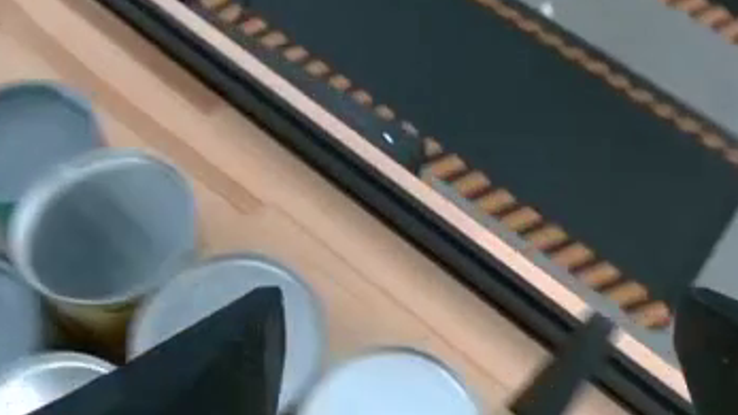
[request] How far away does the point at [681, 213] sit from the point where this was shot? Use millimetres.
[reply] roughly 1317 millimetres
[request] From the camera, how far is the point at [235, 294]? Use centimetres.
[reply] roughly 25.8 centimetres
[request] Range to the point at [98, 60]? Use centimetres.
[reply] roughly 49.0 centimetres
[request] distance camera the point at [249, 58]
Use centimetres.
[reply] roughly 48.3 centimetres
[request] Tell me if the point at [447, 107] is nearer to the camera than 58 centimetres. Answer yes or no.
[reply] no
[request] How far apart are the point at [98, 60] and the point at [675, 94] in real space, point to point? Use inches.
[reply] roughly 51.7 inches
